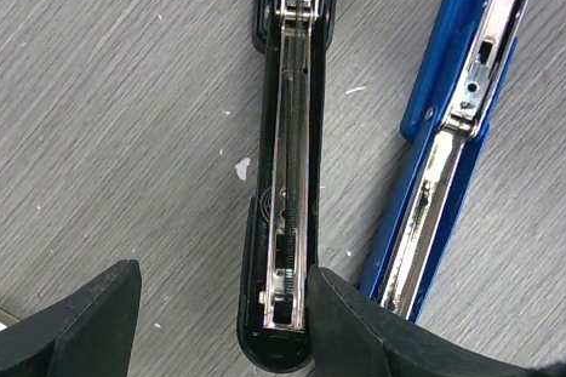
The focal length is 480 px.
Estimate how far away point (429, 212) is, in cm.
19.8
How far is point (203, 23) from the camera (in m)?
0.224
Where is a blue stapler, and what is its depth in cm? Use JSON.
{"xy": [472, 47], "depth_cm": 19.3}
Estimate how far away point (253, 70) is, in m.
0.224
